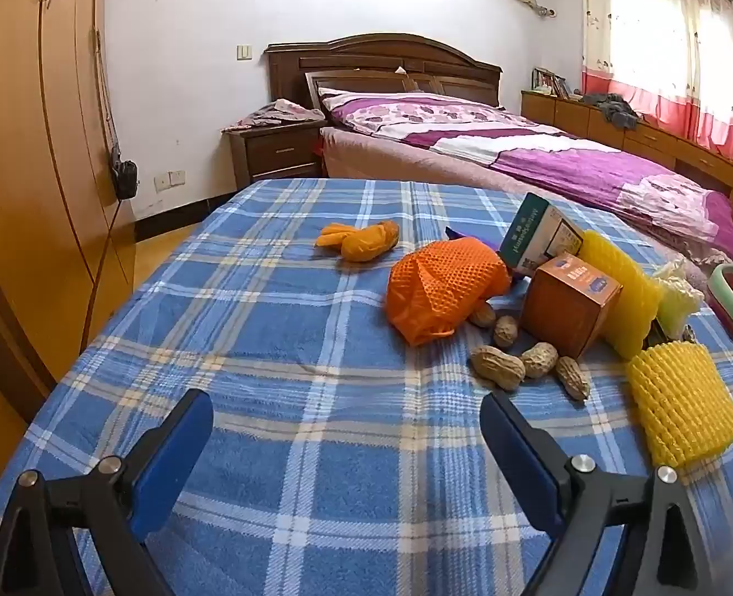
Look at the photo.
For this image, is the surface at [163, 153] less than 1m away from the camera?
No.
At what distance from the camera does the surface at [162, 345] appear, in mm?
About 190mm.
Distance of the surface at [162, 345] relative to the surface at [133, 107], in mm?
About 1850mm.
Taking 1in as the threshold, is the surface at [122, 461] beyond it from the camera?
Yes.
